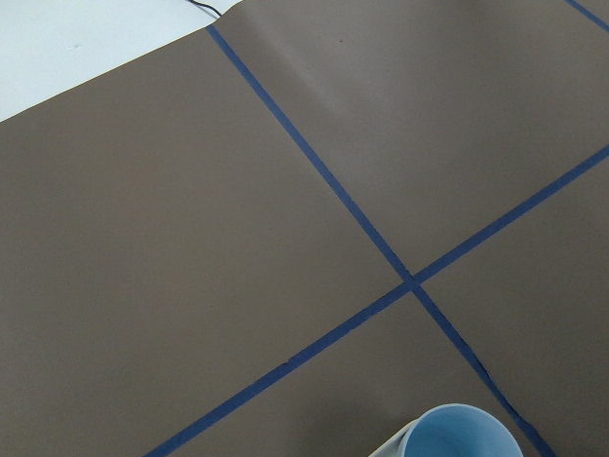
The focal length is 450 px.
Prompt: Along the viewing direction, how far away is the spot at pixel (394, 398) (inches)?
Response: 14.7 in

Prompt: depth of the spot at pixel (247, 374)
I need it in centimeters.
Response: 38.5 cm

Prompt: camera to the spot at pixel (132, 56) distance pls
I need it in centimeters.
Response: 68.7 cm

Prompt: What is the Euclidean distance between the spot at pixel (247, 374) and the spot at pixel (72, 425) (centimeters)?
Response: 14.8 cm

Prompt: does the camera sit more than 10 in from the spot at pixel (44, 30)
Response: yes

